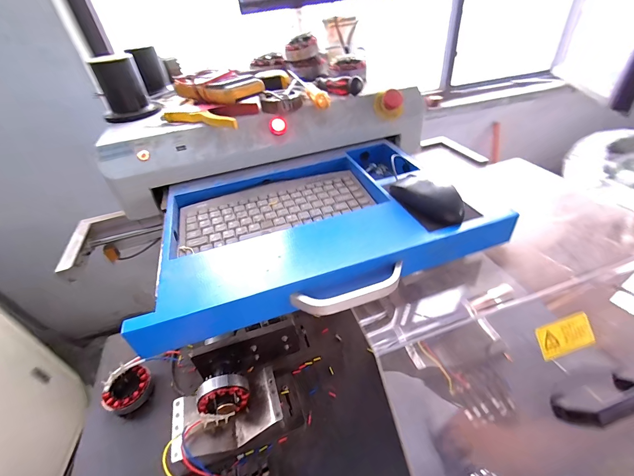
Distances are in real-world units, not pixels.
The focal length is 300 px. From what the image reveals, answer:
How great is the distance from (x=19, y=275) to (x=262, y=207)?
5.787ft

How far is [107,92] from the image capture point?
57.5 centimetres

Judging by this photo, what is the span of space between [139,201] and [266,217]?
0.237 m

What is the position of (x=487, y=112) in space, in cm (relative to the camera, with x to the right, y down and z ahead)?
(92.6, -68.1, 165.3)

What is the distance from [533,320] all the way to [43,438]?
1.604 metres

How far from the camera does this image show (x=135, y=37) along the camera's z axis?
1.111m

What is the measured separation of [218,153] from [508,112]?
5.432ft

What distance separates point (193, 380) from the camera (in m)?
0.643

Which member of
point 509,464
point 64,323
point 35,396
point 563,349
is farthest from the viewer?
point 64,323

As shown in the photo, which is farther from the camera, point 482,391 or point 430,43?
point 430,43

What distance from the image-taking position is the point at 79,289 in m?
1.750

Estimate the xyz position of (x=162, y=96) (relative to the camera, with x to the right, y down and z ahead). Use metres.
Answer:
(-0.360, -0.330, 0.710)

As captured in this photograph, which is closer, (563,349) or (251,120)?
(563,349)

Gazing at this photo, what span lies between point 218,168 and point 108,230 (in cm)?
25.0

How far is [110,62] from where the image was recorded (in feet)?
1.830

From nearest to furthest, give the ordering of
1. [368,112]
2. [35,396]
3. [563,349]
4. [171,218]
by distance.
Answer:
[563,349], [171,218], [368,112], [35,396]

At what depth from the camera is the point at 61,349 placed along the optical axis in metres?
1.510

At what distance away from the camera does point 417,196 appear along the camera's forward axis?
0.403m

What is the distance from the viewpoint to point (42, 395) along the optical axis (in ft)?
3.639

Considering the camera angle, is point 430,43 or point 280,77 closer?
point 280,77

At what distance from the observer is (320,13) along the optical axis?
125.0 cm

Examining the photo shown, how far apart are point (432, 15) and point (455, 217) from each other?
1.275 m

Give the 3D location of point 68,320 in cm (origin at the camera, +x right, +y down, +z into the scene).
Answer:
(-142.0, 47.1, 174.0)
